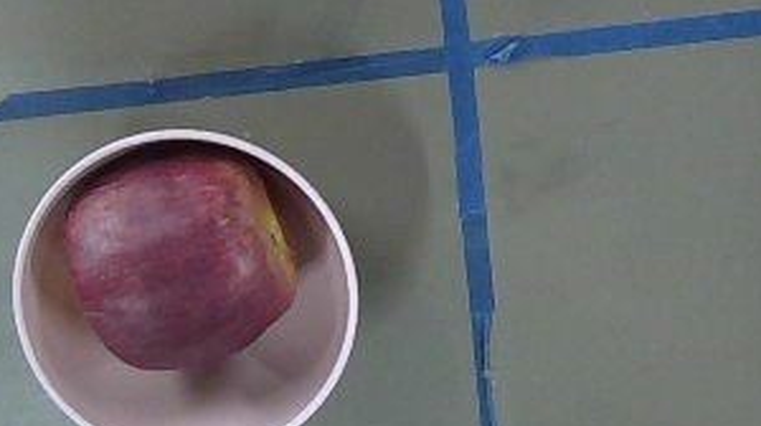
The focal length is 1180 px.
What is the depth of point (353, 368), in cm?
46.5
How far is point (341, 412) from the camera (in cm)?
46.8
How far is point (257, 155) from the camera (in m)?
0.411
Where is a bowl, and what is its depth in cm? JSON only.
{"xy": [221, 412], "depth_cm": 43.7}
